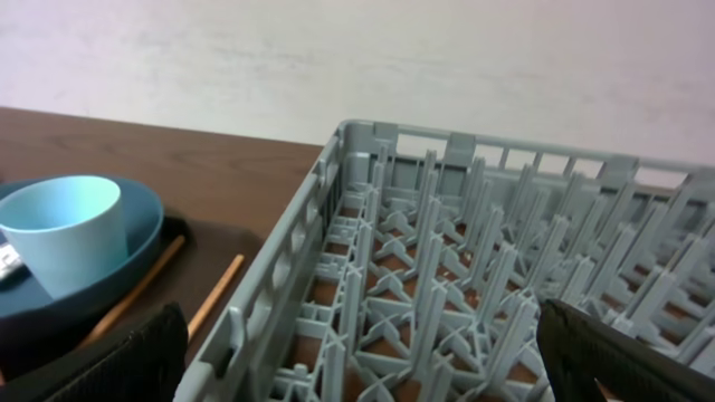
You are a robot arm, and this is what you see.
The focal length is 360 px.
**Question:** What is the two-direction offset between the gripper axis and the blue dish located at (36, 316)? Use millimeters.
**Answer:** Left 207 mm, down 95 mm

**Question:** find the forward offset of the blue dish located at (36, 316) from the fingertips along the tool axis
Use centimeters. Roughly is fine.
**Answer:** 11 cm

